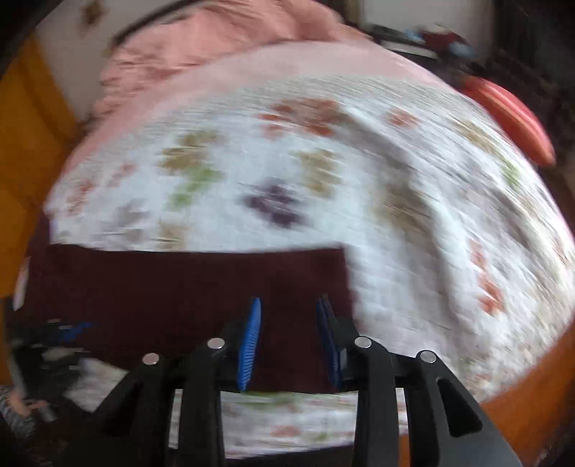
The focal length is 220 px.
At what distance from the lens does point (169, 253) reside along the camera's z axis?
259 millimetres

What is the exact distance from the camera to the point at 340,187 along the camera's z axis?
0.265 m

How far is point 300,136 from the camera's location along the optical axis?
327 mm

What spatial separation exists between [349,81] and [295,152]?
32.3 cm

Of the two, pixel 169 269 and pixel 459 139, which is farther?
pixel 459 139

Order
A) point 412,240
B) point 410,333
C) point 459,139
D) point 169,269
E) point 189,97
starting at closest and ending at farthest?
point 410,333 < point 412,240 < point 169,269 < point 459,139 < point 189,97

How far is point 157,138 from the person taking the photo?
426 mm

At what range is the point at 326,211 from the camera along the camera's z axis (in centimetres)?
25.1

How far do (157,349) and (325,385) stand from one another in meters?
0.185

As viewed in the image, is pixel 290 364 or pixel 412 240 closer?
pixel 290 364

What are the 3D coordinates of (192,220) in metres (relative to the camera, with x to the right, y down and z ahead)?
(-0.130, -0.033, 0.282)

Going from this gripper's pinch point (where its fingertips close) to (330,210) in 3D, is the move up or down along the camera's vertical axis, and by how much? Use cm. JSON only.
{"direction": "up", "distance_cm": 7.7}

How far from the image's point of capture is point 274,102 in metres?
0.402

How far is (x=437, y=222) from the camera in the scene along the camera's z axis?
20.1 centimetres

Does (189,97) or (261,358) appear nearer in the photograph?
(261,358)

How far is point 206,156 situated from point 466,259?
16.17 inches

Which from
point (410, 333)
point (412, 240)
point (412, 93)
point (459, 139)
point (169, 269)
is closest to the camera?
point (410, 333)

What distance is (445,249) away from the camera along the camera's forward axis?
188 mm

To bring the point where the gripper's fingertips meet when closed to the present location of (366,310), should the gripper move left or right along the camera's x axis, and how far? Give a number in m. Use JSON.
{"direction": "right", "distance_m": 0.074}

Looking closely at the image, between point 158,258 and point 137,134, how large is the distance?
500mm

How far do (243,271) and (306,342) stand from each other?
9.8 cm

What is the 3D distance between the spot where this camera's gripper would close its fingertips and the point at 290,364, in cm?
8.0

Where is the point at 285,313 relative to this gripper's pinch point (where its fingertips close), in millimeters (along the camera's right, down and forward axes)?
(-3, 27, 69)

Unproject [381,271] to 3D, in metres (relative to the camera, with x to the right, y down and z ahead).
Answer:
(0.096, 0.026, 0.210)

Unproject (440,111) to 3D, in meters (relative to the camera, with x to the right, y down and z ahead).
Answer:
(0.336, -0.293, 0.331)

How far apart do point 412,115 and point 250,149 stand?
0.320 meters

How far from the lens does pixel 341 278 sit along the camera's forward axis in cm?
20.7
